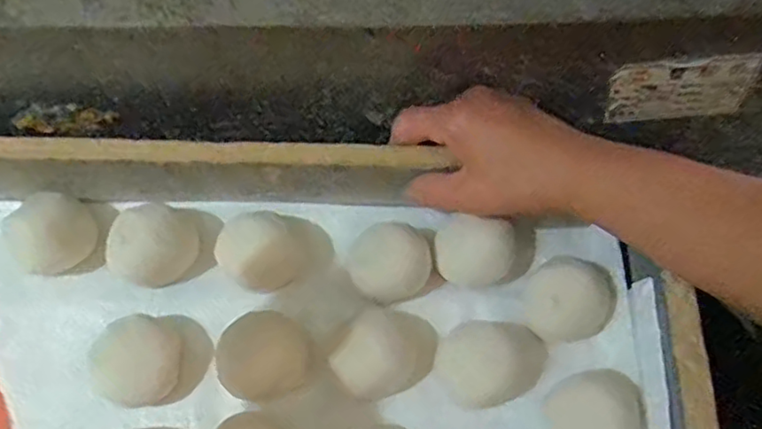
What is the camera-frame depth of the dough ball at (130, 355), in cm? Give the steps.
Opposite edges: (88, 358), (182, 358)
Actual size across the line of sight ≈ 5.8 cm
Size in the image = 182 − 88 = 94 px
Focal length ≈ 630 px
Depth = focal length × actual size ÷ size in the image = 630 × 5.8 ÷ 94 = 38.9 cm
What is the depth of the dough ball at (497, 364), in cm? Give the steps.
Opposite edges: (435, 363), (545, 363)
Actual size across the line of sight ≈ 6.9 cm
Size in the image = 545 − 435 = 110 px
Depth = focal length × actual size ÷ size in the image = 630 × 6.9 ÷ 110 = 39.5 cm
